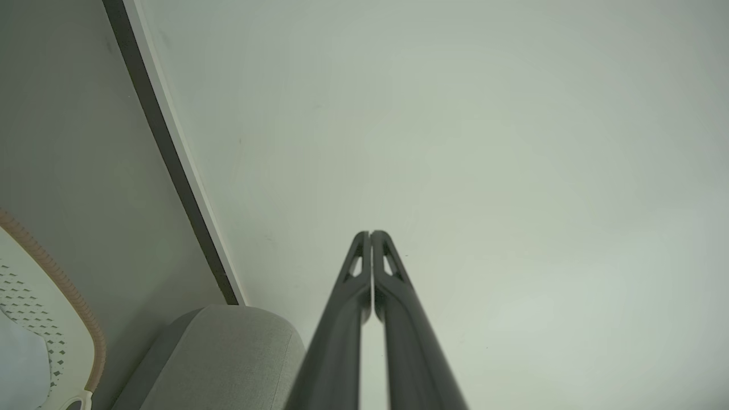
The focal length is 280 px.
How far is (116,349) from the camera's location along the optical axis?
1.766 feet

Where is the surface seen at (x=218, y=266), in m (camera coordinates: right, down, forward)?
(-0.456, 0.155, 0.862)

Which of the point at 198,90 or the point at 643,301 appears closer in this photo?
the point at 198,90

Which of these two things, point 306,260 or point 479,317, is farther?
point 479,317

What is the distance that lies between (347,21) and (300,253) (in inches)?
23.17

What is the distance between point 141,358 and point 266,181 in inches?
19.21

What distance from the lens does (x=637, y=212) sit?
702 millimetres

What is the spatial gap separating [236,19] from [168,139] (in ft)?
1.019

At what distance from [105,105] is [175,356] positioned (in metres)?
0.507

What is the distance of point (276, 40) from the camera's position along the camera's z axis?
51.5cm

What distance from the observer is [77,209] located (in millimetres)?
461

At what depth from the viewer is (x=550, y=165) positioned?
642mm

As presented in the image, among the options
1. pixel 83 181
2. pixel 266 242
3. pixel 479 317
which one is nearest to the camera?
pixel 83 181

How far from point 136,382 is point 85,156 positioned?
436 mm

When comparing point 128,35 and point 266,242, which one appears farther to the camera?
point 266,242

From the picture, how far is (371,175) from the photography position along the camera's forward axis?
0.671 m

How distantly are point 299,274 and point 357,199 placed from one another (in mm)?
339

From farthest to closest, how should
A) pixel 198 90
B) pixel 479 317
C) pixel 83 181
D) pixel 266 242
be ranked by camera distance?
pixel 479 317 > pixel 266 242 > pixel 198 90 > pixel 83 181

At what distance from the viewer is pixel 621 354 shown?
1.084 metres

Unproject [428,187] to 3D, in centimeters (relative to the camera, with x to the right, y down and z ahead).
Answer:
(15.6, -7.3, 68.5)

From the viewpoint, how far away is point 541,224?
2.420 feet

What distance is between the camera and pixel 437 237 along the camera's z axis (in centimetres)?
77.4

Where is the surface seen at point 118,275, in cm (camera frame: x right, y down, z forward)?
(-50.0, 11.8, 54.4)
